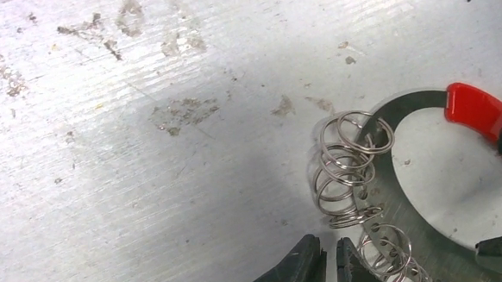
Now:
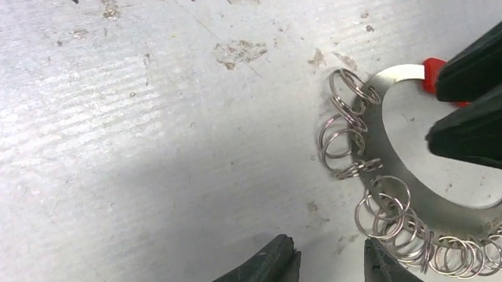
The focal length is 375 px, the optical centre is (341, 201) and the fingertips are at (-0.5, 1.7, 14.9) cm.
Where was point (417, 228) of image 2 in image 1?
[420, 278]
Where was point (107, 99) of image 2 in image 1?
[28, 190]
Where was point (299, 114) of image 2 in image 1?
[264, 175]
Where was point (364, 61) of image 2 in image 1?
[344, 102]
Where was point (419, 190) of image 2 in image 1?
[422, 238]
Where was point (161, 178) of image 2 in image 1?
[105, 268]
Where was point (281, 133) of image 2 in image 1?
[244, 200]
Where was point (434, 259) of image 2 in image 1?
out of view
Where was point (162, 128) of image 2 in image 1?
[99, 213]
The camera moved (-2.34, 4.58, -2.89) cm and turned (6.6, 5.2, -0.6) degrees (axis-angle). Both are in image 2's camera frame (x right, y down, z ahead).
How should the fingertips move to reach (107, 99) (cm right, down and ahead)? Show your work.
Same point in image 1: (28, 190)
Lens distortion: small
With the camera's turn undone = (28, 190) rotated by (-6.6, -5.2, 0.6) degrees = (-36, 230)
Shift in x = -36 - 107 = -143 px
Pixels from centre = -36 - 341 = -377 px
Depth = (focal length · move right - pixels from centre · move ahead) / shift = (375 · (-2.34) - (-377) · (-2.89)) / (-143) = (-877.5 - 1089.53) / (-143) = -1967.03 / (-143) = 13.8 cm
Right of the camera = (x - centre x) · depth / focal length = (107 - 341) · 13.8 / 375 = -8.6 cm
Down from the camera = (y - centre y) · depth / focal length = (99 - 201) · 13.8 / 375 = -3.8 cm
From the fingertips = (right, down, depth) - fingertips = (-8.6, -3.8, 13.8) - (-0.5, 1.7, 14.9) = (-8.1, -5.5, -1.1) cm
Between the fingers? no
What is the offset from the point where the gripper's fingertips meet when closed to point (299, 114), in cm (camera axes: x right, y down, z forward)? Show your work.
Same point in image 1: (264, 175)
Lens distortion: small
With the camera's turn undone = (264, 175) rotated by (-6.6, -5.2, 0.6) degrees = (228, 217)
Shift in y = 217 - 114 = 103 px
Pixels from centre = 217 - 201 = 16 px
Depth = (focal length · move down - pixels from centre · move ahead) / shift = (375 · 4.58 - 16 · (-2.89)) / 103 = (1717.5 - (-46.24)) / 103 = 1763.74 / 103 = 17.1 cm
Right of the camera = (x - centre x) · depth / focal length = (299 - 341) · 17.1 / 375 = -1.9 cm
Down from the camera = (y - centre y) · depth / focal length = (114 - 201) · 17.1 / 375 = -4.0 cm
From the fingertips = (right, down, depth) - fingertips = (-1.9, -4.0, 17.1) - (-0.5, 1.7, 14.9) = (-1.4, -5.7, 2.2) cm
Between the fingers? no
